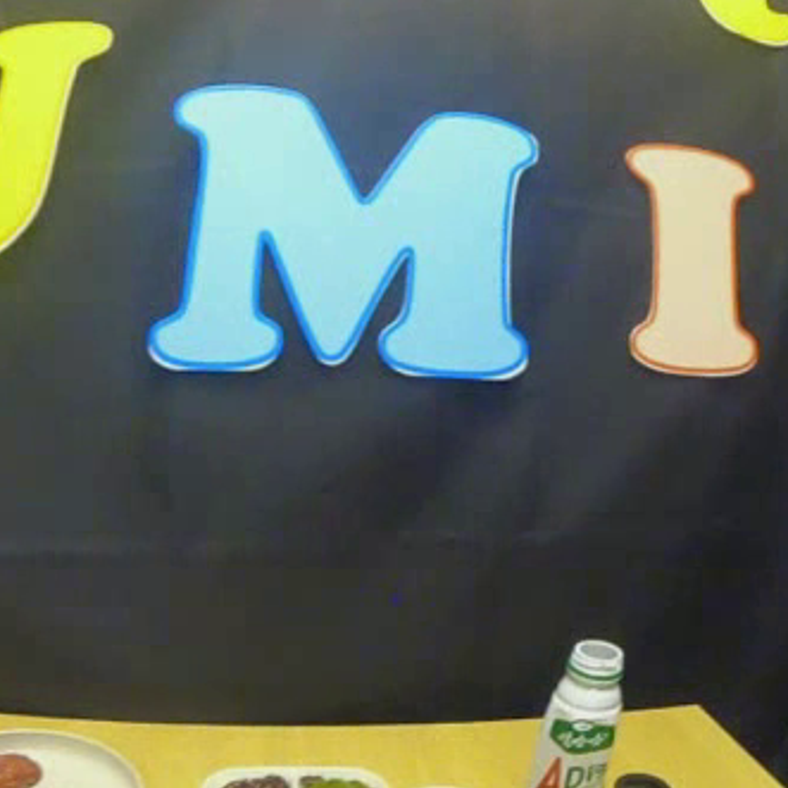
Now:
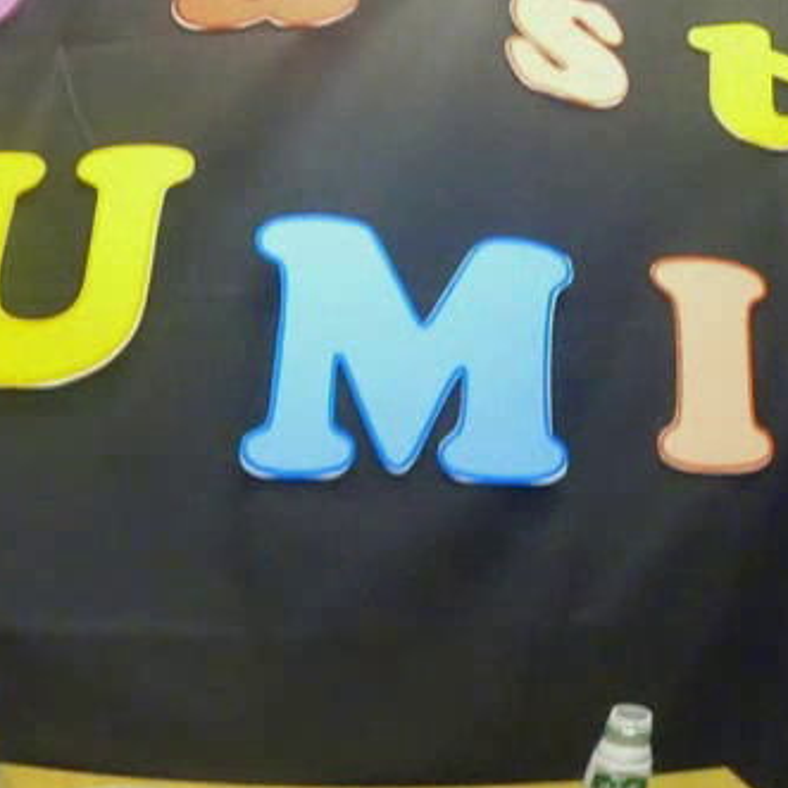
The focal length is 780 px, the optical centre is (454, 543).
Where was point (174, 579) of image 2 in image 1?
[76, 492]
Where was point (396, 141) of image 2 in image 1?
[343, 13]
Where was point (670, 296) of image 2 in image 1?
[647, 184]
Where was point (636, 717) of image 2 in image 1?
[604, 656]
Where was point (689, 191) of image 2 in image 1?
[670, 79]
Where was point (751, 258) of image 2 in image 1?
[737, 151]
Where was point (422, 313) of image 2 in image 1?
[364, 188]
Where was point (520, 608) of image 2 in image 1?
[469, 524]
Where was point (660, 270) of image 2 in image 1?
[637, 156]
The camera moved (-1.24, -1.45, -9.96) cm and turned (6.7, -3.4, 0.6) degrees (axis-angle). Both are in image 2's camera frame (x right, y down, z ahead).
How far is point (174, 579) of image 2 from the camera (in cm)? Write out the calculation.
In image 1: (76, 492)
Lens distortion: too large to triangulate
Estimated depth ≈ 73.6 cm
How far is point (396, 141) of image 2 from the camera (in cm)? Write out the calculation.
In image 1: (343, 13)
Lens distortion: too large to triangulate
Estimated depth ≈ 74.7 cm
